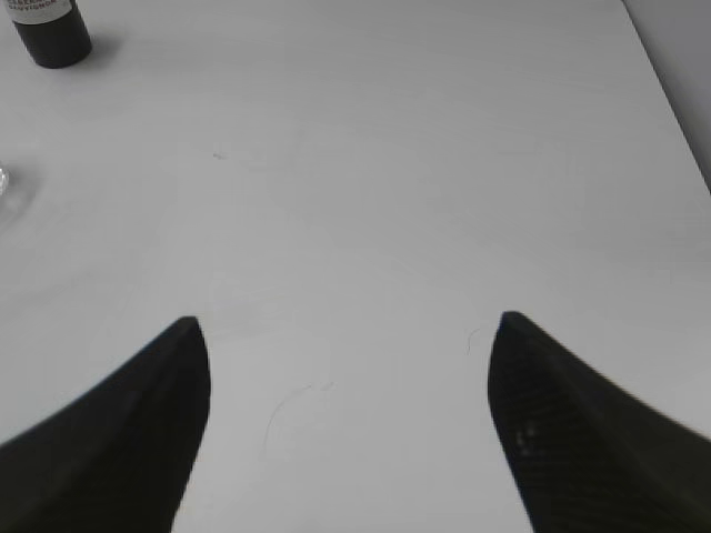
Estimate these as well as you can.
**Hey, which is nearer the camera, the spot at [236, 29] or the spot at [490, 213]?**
the spot at [490, 213]

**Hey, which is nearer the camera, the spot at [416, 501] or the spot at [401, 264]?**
the spot at [416, 501]

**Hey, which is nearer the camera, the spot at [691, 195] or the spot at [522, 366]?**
the spot at [522, 366]

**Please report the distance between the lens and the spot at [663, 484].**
62 millimeters

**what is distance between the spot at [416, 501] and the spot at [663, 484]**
266 millimeters

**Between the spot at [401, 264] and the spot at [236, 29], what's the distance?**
341 millimeters

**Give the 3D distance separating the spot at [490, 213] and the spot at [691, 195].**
162 millimeters

